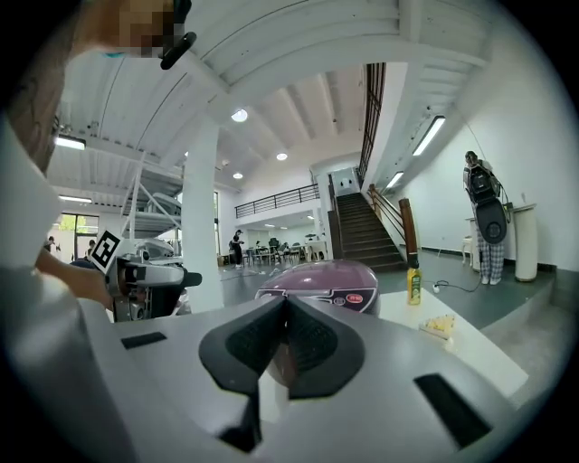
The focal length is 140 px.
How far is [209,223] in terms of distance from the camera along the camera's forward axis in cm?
119.8

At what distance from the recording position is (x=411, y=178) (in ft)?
10.336

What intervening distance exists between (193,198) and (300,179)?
673.0cm

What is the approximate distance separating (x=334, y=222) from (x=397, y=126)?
6.593ft

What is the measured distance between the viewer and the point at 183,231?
1.073m

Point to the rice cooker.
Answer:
(318, 276)

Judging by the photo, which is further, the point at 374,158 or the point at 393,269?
the point at 374,158

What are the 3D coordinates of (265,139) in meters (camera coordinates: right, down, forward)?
(-1.209, -4.568, 6.164)

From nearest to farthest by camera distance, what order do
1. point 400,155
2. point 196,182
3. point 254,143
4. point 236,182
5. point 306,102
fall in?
point 196,182, point 400,155, point 306,102, point 254,143, point 236,182

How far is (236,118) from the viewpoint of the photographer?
3.834 m

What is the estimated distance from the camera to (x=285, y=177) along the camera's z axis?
746.5 cm

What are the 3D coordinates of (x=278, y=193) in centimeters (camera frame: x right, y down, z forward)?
(-62.9, -200.9, 753.8)

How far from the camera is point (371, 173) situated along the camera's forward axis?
11.558 ft

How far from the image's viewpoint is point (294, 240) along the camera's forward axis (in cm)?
803.6

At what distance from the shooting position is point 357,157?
632.4 cm

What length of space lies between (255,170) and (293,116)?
418.2cm

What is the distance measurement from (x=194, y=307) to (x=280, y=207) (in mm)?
6629

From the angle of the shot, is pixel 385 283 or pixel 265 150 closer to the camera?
pixel 385 283
